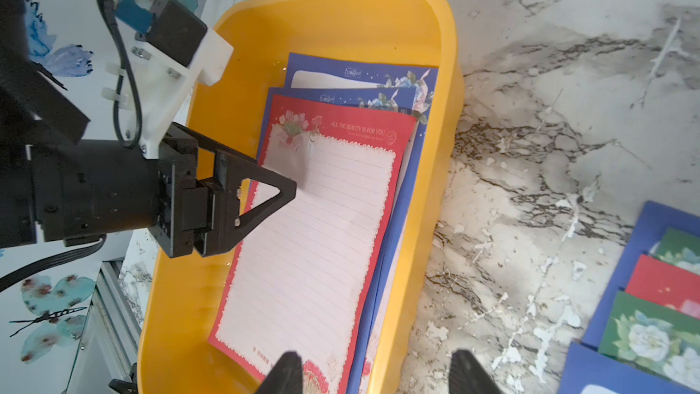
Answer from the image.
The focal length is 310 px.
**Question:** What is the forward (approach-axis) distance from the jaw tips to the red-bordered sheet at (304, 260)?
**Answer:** Approx. 0.158 m.

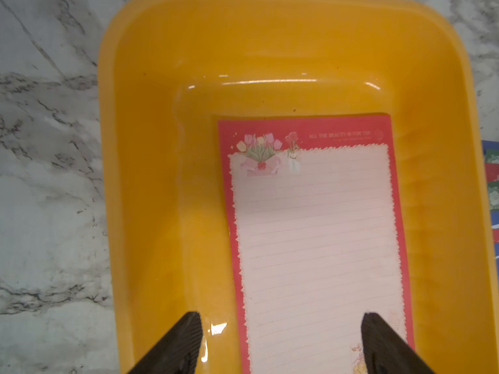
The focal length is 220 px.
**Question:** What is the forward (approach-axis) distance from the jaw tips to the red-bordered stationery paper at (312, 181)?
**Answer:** Approx. 0.122 m.

